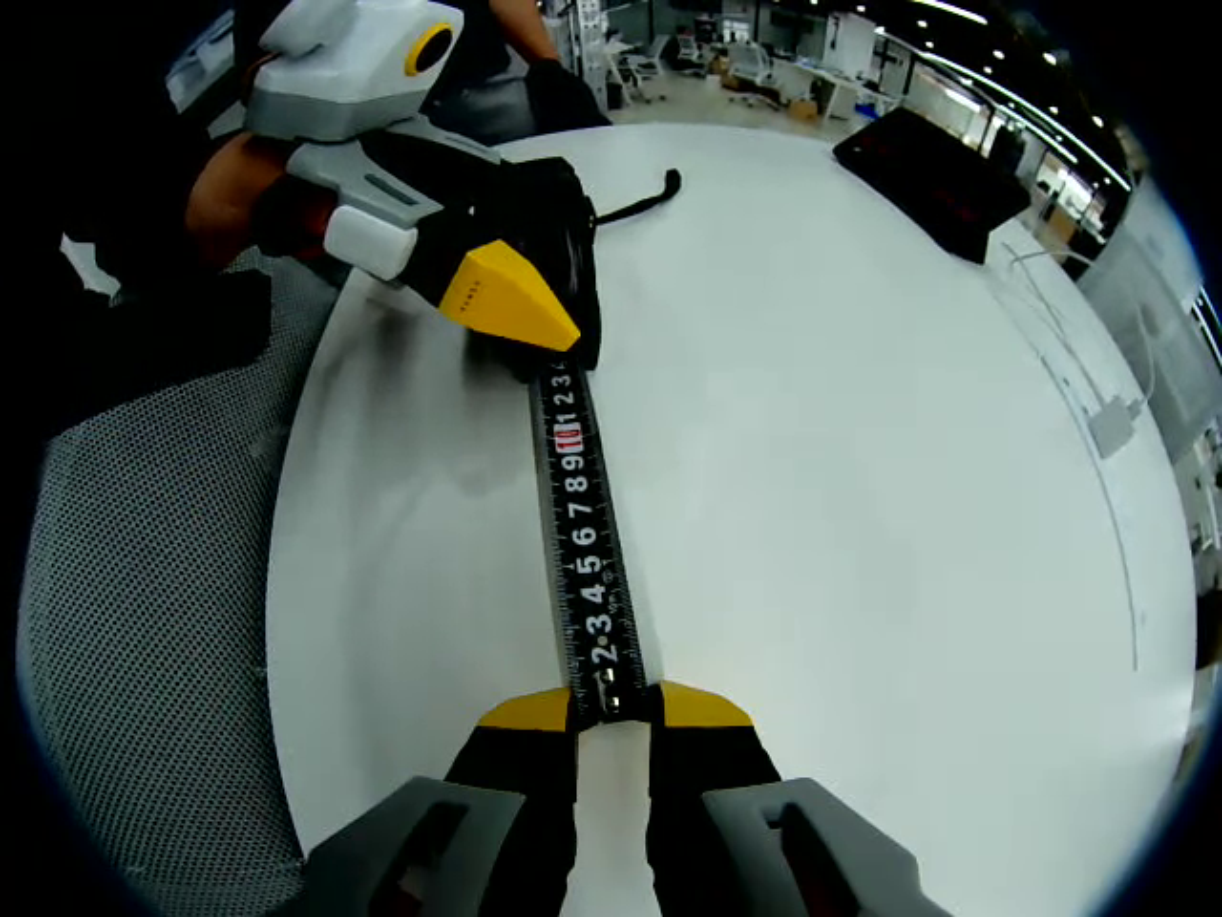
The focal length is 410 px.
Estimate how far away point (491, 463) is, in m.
0.17
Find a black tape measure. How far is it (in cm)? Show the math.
Location: (592, 597)
Opposite edges: (549, 548), (617, 536)
Span in the image = √((617 - 549)² + (548 - 536)²) = 69 px
Real span ≈ 2.2 cm
Distance from the camera = focal length × real span / span in the image = 410 × 2.2 / 69 = 13.1 cm
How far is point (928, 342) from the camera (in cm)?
18.2
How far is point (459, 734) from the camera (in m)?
0.12
